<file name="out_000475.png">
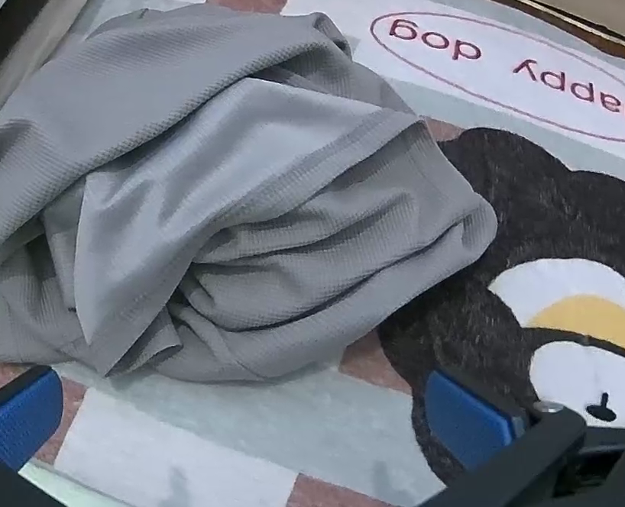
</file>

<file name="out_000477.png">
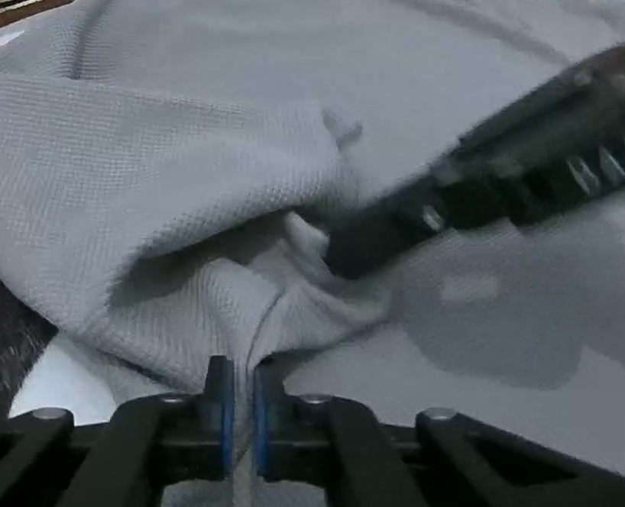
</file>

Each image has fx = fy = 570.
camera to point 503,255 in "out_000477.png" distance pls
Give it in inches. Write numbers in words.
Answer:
Eleven inches.
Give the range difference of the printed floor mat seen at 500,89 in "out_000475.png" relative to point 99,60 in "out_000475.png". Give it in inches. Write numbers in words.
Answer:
Five inches.
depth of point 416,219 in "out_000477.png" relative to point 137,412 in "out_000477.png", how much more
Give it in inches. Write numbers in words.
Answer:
Three inches.
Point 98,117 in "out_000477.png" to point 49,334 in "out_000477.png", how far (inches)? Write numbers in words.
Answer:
Three inches.
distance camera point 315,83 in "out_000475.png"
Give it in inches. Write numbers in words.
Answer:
Thirteen inches.
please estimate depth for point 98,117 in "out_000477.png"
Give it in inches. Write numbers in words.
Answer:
Eight inches.
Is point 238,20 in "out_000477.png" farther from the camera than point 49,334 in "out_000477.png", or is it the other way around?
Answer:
Point 238,20 in "out_000477.png".
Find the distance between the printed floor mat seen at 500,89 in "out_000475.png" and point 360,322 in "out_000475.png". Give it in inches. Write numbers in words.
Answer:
Ten inches.
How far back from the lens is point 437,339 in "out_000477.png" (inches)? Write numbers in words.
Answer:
Nine inches.
